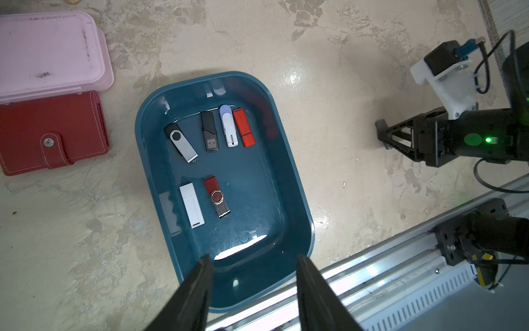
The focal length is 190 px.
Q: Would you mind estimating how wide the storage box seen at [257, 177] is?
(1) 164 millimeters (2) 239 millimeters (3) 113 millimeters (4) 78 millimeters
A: 1
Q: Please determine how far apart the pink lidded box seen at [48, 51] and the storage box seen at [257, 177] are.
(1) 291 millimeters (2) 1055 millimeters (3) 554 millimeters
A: 1
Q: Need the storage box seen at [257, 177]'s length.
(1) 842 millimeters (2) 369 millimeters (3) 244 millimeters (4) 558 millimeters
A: 3
